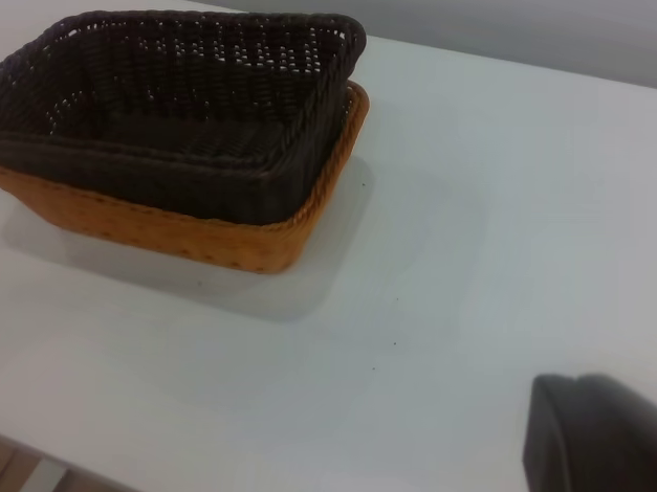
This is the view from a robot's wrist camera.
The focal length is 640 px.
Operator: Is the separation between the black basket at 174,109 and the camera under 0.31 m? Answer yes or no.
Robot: no
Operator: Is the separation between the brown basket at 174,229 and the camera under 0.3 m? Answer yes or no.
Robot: no
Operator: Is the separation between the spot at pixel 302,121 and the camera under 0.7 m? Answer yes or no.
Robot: yes
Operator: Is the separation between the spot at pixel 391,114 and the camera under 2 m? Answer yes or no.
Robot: yes
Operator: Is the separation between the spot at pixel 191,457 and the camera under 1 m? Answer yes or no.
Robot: yes
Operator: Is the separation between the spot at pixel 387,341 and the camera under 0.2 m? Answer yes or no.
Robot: no
